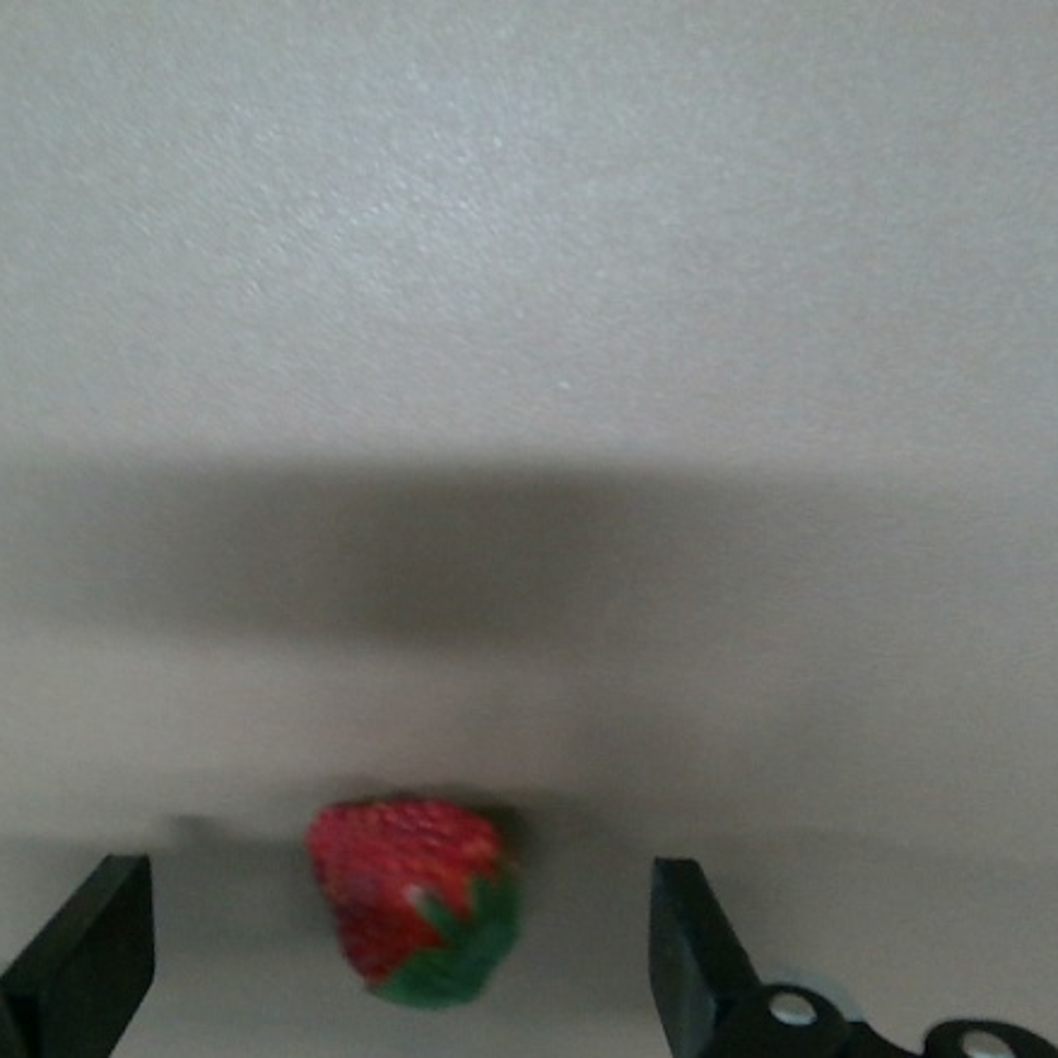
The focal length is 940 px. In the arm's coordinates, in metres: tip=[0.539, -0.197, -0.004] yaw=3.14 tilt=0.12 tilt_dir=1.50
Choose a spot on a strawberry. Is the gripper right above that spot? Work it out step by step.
Strawberry: pixel (418, 883)
Going straight down, the gripper lands at: (402, 886)
Error right in the image ~ 0.004 m
Error up in the image ~ 0.012 m
Image right, in the arm's axes = (cos(yaw), sin(yaw)) = (cos(3.14), sin(3.14)) = (-1.000, 0.002)
Image up, in the arm's axes = (-sin(yaw), cos(yaw)) = (-0.002, -1.000)
Move = error right * image right + error up * image up = 0.004 * (-1.000, 0.002) + 0.012 * (-0.002, -1.000) = (-0.004, -0.012) m
Goal = tip + move = (0.539, -0.197) + (-0.004, -0.012) = (0.535, -0.209) m
Length of the move = sqrt((-0.004)**2 + (-0.012)**2) = 0.013 m
Lined up (within 0.02 m)? 0.013 < 0.02, so yes
